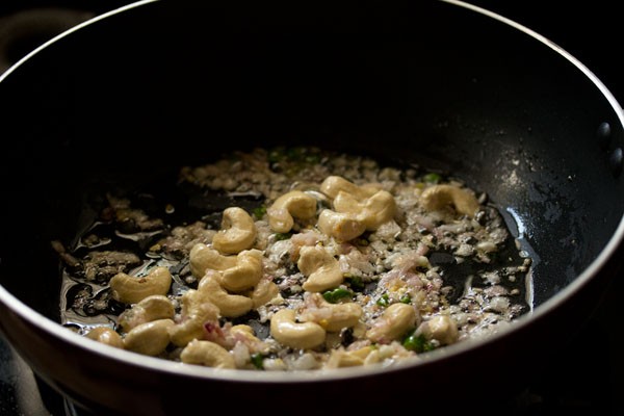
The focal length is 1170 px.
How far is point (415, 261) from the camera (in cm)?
45.6
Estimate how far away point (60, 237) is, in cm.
47.5
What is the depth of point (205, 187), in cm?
50.2
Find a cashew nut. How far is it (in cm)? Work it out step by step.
Location: (367, 208)
Opposite edges: (334, 203), (395, 211)
Apparent size = sqrt((395 - 334)^2 + (211 - 203)^2) = 62 px
True size ≈ 2.5 cm
Distance from the camera = focal length * true size / apparent size = 1170 * 2.5 / 62 = 47.2 cm
